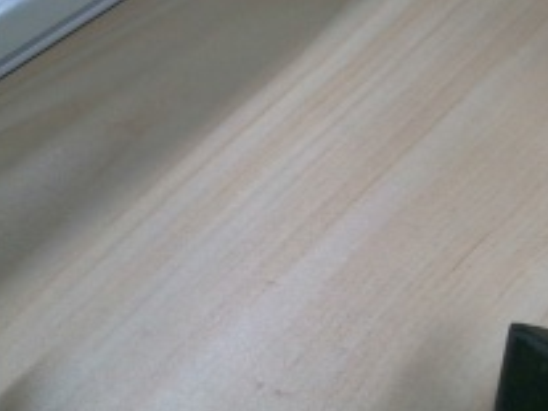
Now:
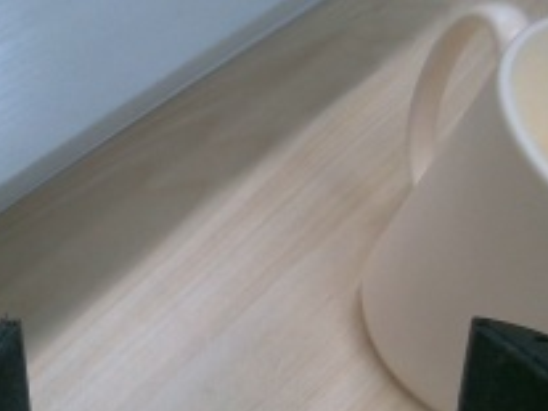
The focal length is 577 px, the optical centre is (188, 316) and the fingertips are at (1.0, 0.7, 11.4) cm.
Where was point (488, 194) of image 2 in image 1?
out of view
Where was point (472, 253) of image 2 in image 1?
out of view
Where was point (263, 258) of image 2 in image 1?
[451, 59]
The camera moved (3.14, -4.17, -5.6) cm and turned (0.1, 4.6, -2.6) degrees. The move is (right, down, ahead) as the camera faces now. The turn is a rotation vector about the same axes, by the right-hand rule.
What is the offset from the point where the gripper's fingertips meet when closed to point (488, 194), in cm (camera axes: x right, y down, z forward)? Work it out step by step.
Same point in image 1: out of view, so can't triangulate
Depth by eye ≈ 12.5 cm
Right of the camera = (x - centre x) · depth / focal length = (488 - 188) · 12.5 / 577 = 6.5 cm
Down from the camera = (y - centre y) · depth / focal length = (194 - 316) · 12.5 / 577 = -2.6 cm
From the fingertips = (right, down, depth) - fingertips = (6.5, -2.6, 12.5) - (1.0, 0.7, 11.4) = (5.5, -3.3, 1.1) cm
Is that point where the fingertips would close? no
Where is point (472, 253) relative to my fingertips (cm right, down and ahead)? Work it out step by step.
Same point in image 1: out of view, so can't triangulate
Depth by eye ≈ 13.4 cm
Right of the camera = (x - centre x) · depth / focal length = (472 - 188) · 13.4 / 577 = 6.6 cm
Down from the camera = (y - centre y) · depth / focal length = (253 - 316) · 13.4 / 577 = -1.5 cm
From the fingertips = (right, down, depth) - fingertips = (6.6, -1.5, 13.4) - (1.0, 0.7, 11.4) = (5.6, -2.2, 2.0) cm
Is that point where the fingertips would close? no
